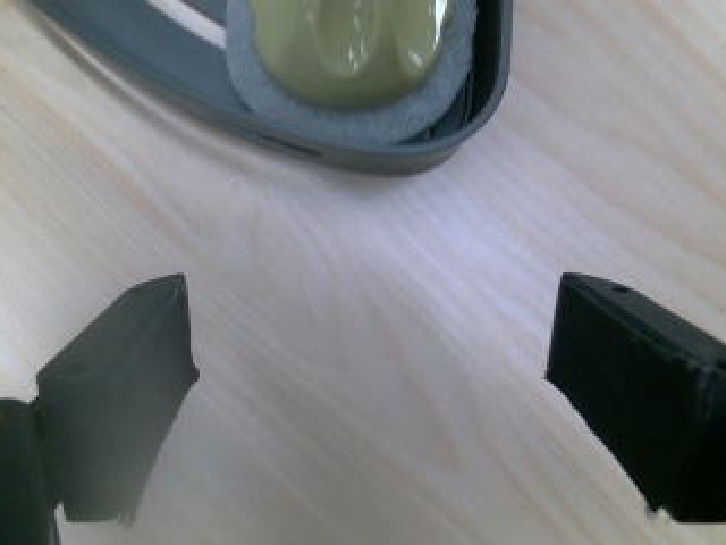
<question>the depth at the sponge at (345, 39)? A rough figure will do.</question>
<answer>Depth: 5in.</answer>
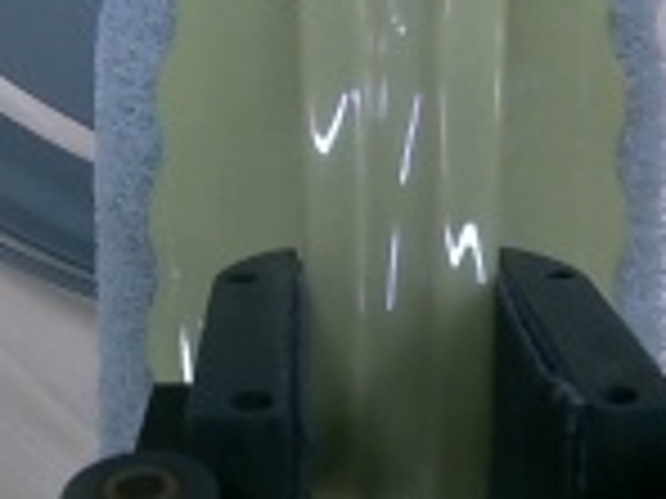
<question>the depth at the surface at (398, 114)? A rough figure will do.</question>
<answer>Depth: 4in.</answer>
